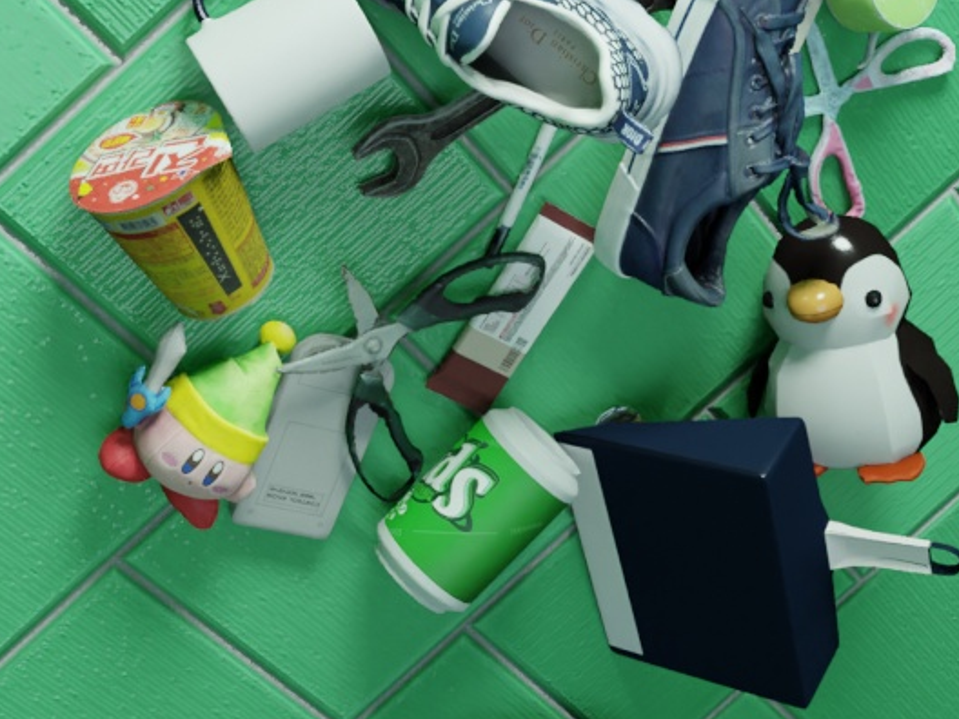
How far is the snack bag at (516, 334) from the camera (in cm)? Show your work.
Edges: (576, 218), (454, 402)
Physical size across the view ≈ 15.6 cm
Size in the image = √((576 - 454)² + (402 - 218)²) = 221 px
Focal length ≈ 1670 px
Distance from the camera = focal length · physical size / size in the image = 1670 · 15.6 / 221 = 117.9 cm
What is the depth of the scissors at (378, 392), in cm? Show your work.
Edges: (342, 425), (546, 276)
Physical size across the view ≈ 17.3 cm
Size in the image = √((546 - 342)² + (425 - 276)²) = 253 px
Distance from the camera = focal length · physical size / size in the image = 1670 · 17.3 / 253 = 114.2 cm
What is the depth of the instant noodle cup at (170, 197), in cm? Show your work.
Edges: (132, 114), (210, 319)
Physical size across the view ≈ 13.5 cm
Size in the image = √((210 - 132)² + (319 - 114)²) = 219 px
Distance from the camera = focal length · physical size / size in the image = 1670 · 13.5 / 219 = 102.9 cm
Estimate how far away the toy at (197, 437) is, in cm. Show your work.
Edges: (282, 320), (186, 521)
Physical size across the view ≈ 14.6 cm
Size in the image = √((282 - 186)² + (521 - 320)²) = 223 px
Distance from the camera = focal length · physical size / size in the image = 1670 · 14.6 / 223 = 109.3 cm
